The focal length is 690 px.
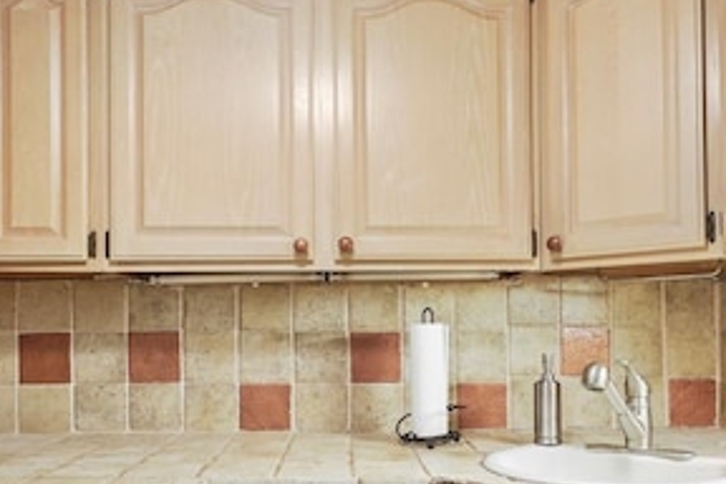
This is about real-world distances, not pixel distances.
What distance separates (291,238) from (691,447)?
104 cm

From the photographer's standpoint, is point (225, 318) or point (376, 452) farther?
point (225, 318)

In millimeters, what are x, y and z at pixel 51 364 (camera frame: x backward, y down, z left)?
(-1815, 332, 822)

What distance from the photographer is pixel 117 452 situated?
152 cm

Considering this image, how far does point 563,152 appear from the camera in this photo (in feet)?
5.19

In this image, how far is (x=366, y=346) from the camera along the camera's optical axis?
1826 mm

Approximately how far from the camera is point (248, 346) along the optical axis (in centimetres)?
182

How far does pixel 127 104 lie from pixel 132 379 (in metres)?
0.70

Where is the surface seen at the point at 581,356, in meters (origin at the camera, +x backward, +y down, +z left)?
(-1.81, 0.32, -0.59)

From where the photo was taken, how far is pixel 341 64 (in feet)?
5.42

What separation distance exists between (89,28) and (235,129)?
15.5 inches

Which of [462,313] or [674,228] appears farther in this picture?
[462,313]

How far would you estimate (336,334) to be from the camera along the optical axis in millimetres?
1832

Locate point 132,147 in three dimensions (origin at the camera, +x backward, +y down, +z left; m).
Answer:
(-1.61, -0.20, 0.52)

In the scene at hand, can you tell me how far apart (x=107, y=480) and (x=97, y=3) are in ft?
3.48

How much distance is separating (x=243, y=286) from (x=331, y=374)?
33 cm

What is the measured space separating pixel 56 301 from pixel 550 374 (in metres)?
1.29

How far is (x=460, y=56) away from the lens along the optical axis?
166 cm

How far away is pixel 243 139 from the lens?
1.62m

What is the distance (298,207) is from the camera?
160 centimetres

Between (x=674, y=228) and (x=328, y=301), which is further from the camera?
(x=328, y=301)
